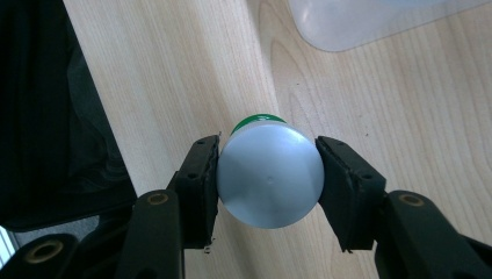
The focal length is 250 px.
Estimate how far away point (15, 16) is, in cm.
23.1
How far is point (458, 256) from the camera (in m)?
0.049
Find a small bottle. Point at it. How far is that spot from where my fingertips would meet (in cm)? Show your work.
Where the fingertips would meet: at (265, 154), depth ≈ 11.2 cm
Small bottle: at (270, 171), depth ≈ 8.7 cm
Forward = object depth - fingertip depth = 8.7 - 11.2 = -2.5 cm
Right of the fingertips ≈ 0.0 cm
Down from the fingertips ≈ 0.5 cm
Straight-line distance = sqrt(forward^2 + right^2 + down^2) = sqrt((-2.5)^2 + 0.0^2 + 0.5^2) = 2.5 cm
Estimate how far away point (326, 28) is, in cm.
17.4
